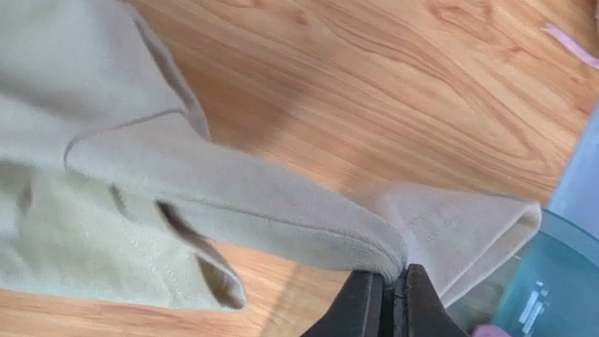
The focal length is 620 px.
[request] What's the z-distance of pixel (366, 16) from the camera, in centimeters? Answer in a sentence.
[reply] Pixel (366, 16) sits about 39.7 centimeters away.
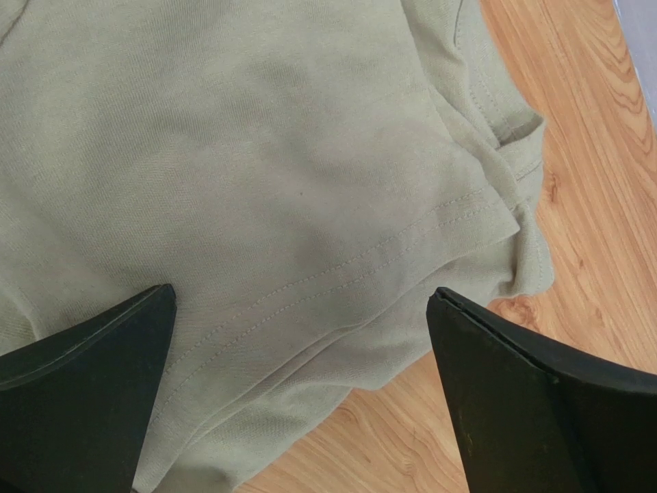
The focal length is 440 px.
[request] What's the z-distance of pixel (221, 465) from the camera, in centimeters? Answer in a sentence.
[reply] Pixel (221, 465) sits about 17.1 centimeters away.
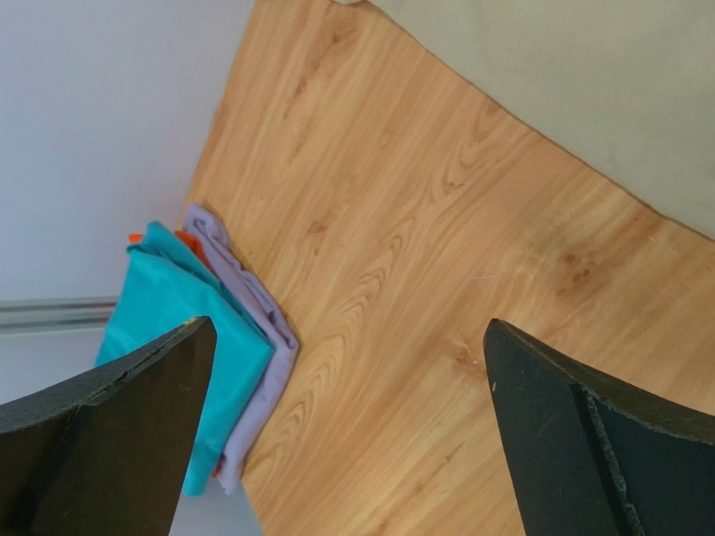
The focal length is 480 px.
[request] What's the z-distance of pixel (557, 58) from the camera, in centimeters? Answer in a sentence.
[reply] Pixel (557, 58) sits about 26.4 centimeters away.
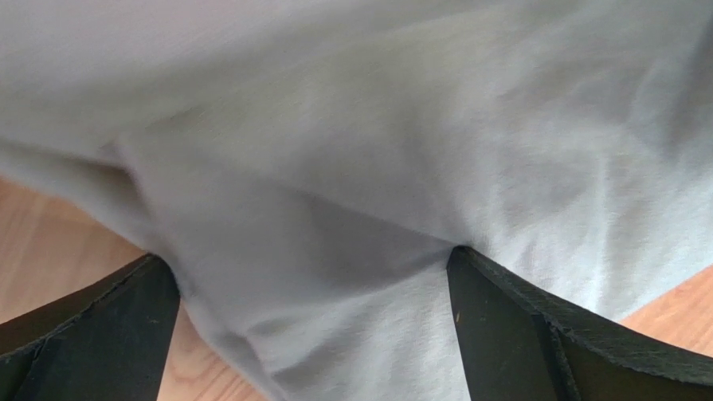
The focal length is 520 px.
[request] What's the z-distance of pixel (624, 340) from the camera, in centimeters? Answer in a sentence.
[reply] Pixel (624, 340) sits about 8.6 centimeters away.
